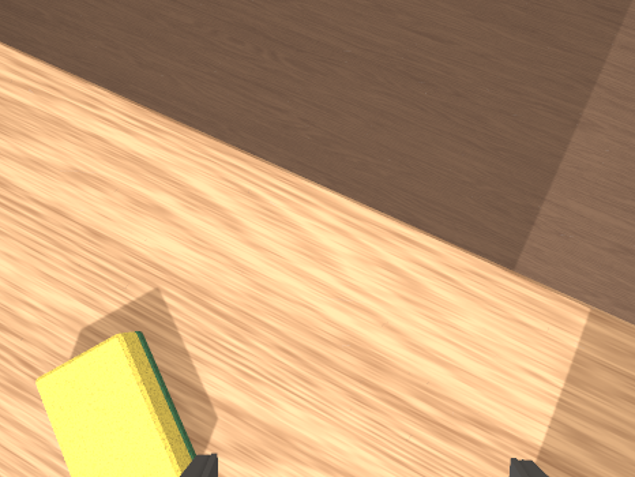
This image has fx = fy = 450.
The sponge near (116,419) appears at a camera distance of 23.9 centimetres.
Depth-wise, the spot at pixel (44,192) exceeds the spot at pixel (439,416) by 4.8 centimetres.
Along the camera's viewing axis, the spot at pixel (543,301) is 24.4 centimetres out.
